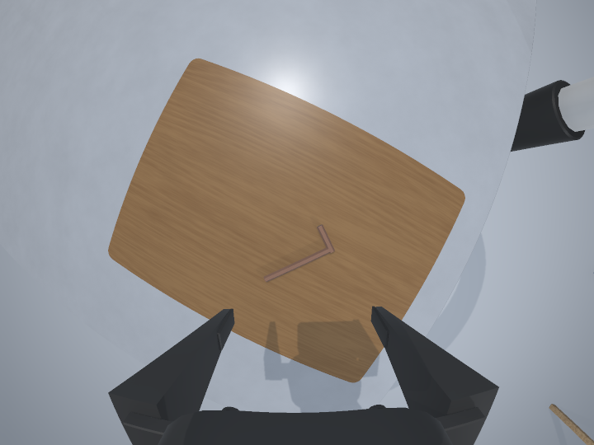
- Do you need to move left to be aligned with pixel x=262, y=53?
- Yep.
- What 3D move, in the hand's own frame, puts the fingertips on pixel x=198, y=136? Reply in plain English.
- 4.4 in left, 5.1 in up and 5.8 in forward in the gripper frame.
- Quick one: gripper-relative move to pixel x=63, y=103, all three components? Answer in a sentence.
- Go 13.3 in left, 8.1 in up and 6.0 in forward.
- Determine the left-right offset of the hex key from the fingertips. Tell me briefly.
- Just about 0.2 in right.
